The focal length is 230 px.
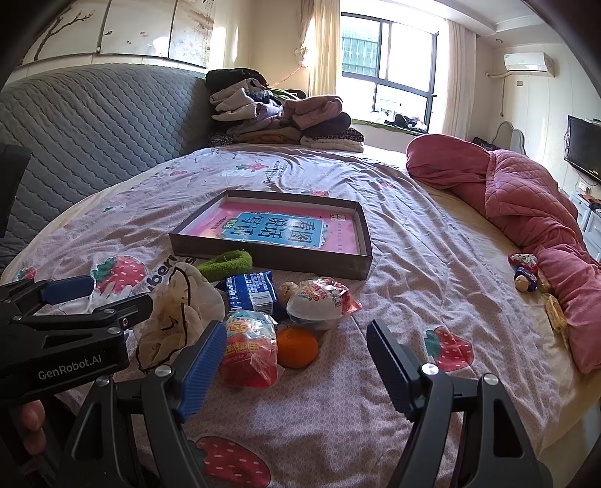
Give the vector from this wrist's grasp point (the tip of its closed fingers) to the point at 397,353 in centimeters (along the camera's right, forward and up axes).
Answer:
(4.0, -4.6, -0.1)

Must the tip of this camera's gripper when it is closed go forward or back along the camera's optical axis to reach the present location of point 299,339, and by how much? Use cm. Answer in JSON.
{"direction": "forward", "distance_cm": 6.7}

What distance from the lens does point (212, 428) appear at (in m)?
0.137

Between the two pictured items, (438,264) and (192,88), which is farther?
(192,88)

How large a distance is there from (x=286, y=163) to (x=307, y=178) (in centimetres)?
19.3

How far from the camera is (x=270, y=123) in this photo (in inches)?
49.71

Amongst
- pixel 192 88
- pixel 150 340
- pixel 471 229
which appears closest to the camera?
pixel 150 340

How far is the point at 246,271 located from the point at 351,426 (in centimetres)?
19.6

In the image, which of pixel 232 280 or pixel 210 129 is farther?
pixel 210 129

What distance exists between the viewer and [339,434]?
14.1cm

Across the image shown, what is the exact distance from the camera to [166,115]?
86.9 centimetres

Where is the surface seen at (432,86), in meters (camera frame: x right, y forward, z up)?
(2.089, 2.325, 2.741)

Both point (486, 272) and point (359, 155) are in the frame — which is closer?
point (486, 272)

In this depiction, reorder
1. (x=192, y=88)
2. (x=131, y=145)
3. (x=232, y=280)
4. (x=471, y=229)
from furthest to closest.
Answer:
(x=192, y=88), (x=131, y=145), (x=471, y=229), (x=232, y=280)

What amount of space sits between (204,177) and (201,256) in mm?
441

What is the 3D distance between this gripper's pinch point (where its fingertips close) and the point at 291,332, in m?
0.078

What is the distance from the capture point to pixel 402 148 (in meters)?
2.520

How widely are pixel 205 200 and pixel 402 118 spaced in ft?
10.335

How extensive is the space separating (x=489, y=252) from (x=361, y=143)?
110.9cm

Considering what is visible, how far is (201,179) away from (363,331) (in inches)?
24.70

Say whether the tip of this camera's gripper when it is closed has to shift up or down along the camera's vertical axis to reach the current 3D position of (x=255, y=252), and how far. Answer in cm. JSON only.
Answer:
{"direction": "up", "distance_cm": 5.1}

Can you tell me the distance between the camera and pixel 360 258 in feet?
0.949

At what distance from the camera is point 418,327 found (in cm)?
21.8

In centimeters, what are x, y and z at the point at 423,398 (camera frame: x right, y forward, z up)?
(4.4, 6.1, -4.7)

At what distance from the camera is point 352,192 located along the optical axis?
0.596m

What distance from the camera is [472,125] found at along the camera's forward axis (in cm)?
203.0

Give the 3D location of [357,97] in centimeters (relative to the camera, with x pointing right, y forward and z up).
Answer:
(89.2, 271.7, 248.1)
